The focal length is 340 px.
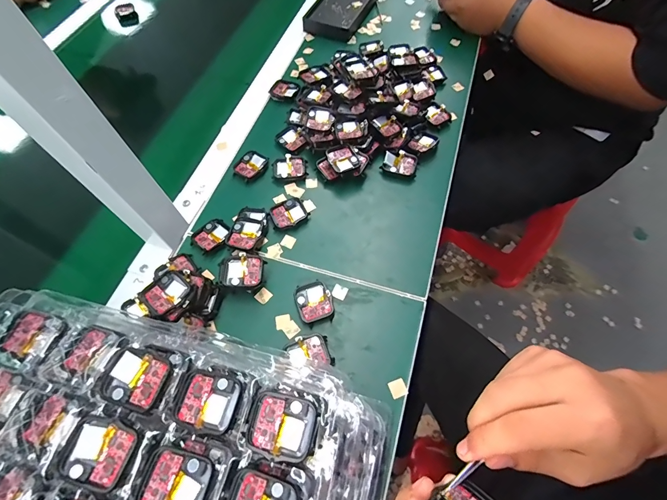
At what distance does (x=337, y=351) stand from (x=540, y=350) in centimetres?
18.5

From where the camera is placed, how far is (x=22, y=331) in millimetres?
275

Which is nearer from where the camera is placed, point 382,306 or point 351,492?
point 351,492

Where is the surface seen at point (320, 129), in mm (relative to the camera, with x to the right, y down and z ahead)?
(-17, -162, 459)

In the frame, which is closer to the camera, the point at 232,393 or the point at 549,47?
the point at 232,393

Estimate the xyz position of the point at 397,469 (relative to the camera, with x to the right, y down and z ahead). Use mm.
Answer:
(158, 538, 839)

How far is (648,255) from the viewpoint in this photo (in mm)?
1249

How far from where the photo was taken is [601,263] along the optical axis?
1.29 m

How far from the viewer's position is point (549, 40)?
54.0 cm

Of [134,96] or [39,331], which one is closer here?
[39,331]

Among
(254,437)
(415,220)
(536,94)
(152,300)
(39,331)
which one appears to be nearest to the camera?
(254,437)

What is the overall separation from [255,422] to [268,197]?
0.952ft

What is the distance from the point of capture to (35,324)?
27.9 cm

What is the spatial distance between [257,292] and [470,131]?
474 millimetres

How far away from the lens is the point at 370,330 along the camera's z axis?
367mm

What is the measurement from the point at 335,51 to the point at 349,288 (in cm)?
40.8

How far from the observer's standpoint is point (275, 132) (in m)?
0.49

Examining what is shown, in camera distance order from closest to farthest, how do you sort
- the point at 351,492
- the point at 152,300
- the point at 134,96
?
1. the point at 351,492
2. the point at 152,300
3. the point at 134,96

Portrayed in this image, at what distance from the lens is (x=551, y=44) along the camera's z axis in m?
0.54

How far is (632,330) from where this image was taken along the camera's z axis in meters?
1.07

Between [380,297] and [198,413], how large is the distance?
214mm

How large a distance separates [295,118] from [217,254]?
237mm

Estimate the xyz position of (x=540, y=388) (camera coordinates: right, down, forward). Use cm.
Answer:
(13.0, 8.7, 21.4)
